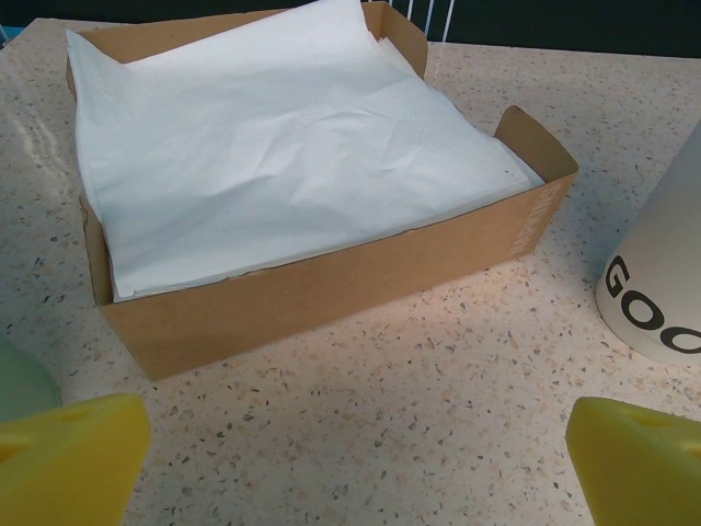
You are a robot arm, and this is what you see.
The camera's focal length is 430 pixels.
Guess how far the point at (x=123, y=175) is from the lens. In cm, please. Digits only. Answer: 20.5
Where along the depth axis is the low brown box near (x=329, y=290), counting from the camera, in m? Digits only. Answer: 0.175
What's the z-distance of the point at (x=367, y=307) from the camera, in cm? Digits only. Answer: 19.9
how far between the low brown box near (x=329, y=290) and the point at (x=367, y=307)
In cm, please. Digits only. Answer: 3.1
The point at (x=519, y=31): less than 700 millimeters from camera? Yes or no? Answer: Yes.
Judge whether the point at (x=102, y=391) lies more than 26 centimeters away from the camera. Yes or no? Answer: No.
